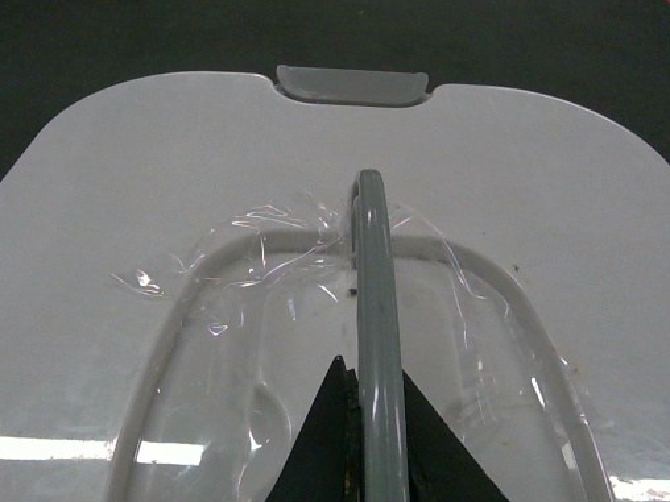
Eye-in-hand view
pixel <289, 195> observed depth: 7 inches.
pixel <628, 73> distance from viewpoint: 28 inches.
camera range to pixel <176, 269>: 6 inches.
